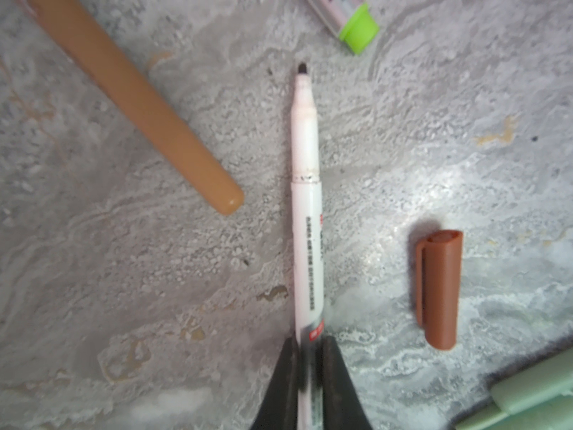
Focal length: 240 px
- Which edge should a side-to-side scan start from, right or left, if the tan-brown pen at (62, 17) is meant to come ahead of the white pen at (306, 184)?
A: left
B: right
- A
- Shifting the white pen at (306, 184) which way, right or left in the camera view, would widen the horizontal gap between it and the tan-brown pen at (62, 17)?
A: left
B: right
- B
